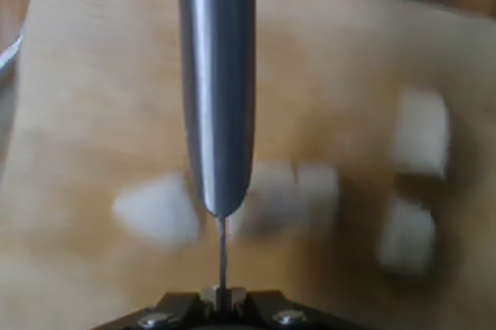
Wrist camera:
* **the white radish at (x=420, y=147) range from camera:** 12 inches
